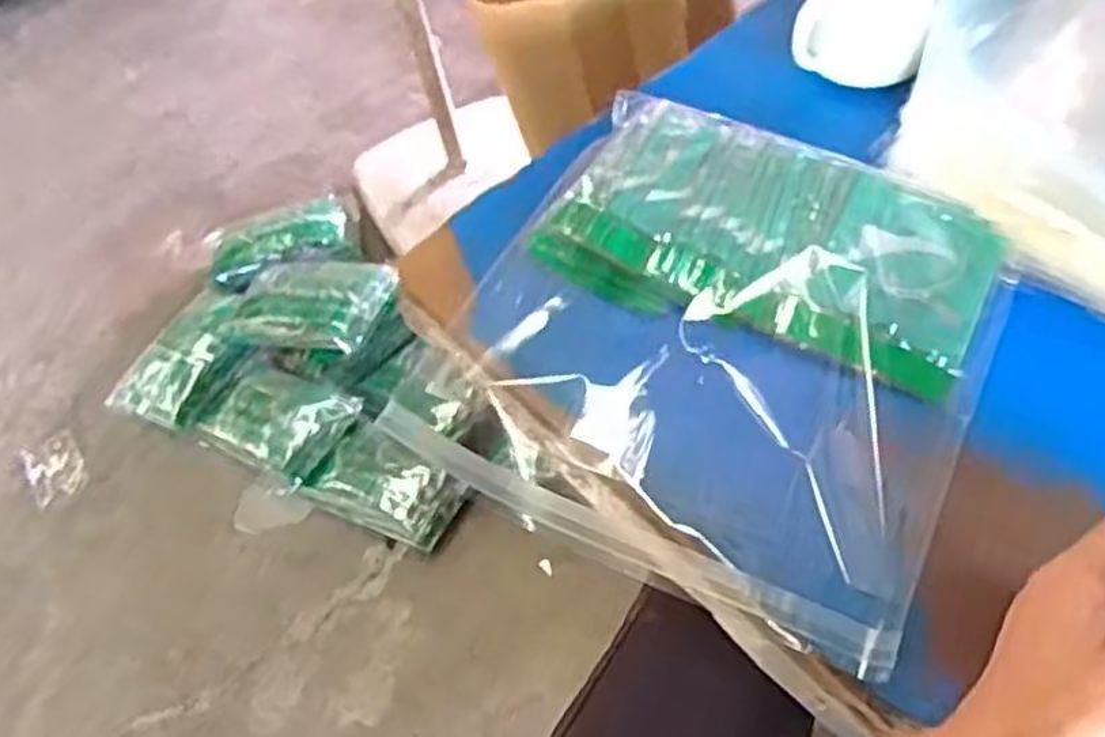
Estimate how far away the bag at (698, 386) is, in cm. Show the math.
Edges: (386, 406), (901, 641)
Physical size ≈ 34.7 cm
Size in pixels = √((901 − 386)² + (641 − 406)²) = 566 px
Focal length ≈ 870 px
Depth = focal length × physical size / size in pixels = 870 × 34.7 / 566 = 53.3 cm
